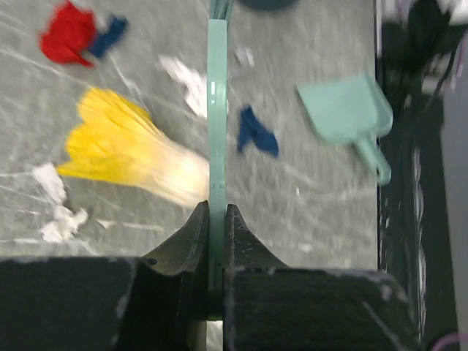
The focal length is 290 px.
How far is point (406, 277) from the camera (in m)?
0.436
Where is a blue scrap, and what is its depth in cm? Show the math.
Location: (107, 39)
Edge pixels: (95, 56), (122, 18)
Span in the image = √((122 − 95)² + (56 − 18)²) = 47 px
Real span ≈ 8.2 cm
Distance from the camera = focal length × real span / span in the image = 290 × 8.2 / 47 = 50.6 cm
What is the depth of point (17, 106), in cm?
45.0
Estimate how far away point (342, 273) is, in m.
0.035
